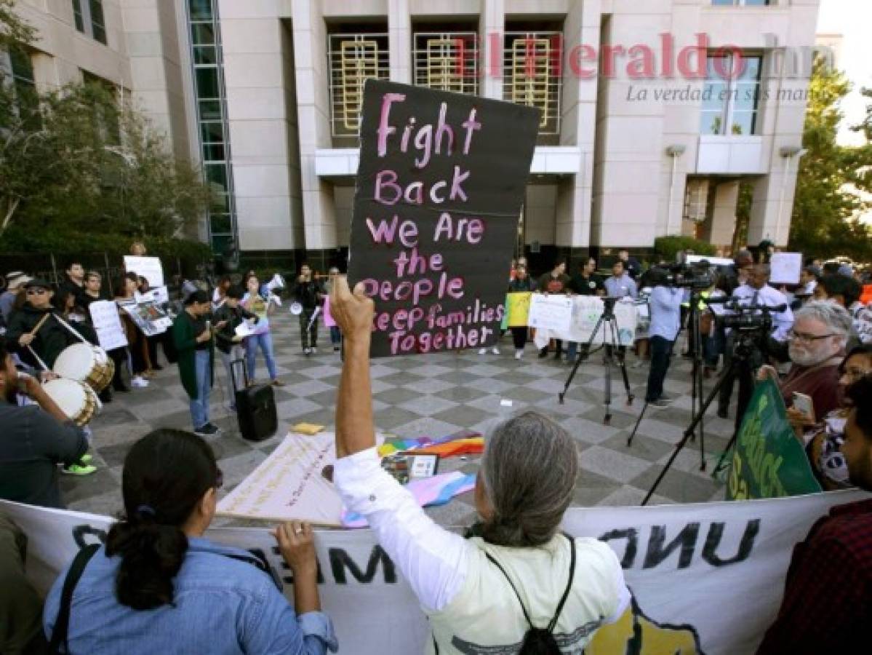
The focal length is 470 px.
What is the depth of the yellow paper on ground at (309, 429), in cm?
476.2
